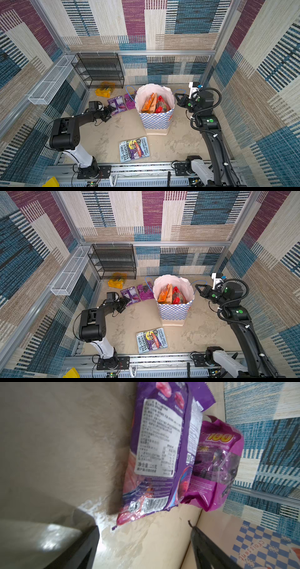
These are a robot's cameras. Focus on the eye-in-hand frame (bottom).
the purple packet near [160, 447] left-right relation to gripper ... right
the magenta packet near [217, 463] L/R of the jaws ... right
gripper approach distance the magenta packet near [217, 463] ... 9 cm
